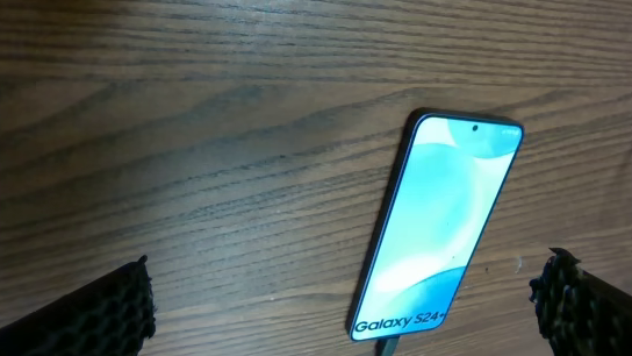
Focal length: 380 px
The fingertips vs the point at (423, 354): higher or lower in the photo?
Higher.
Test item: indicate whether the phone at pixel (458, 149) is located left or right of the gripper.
Right.
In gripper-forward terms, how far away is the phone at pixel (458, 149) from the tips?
0.112 metres.
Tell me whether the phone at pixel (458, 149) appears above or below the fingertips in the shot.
Above.
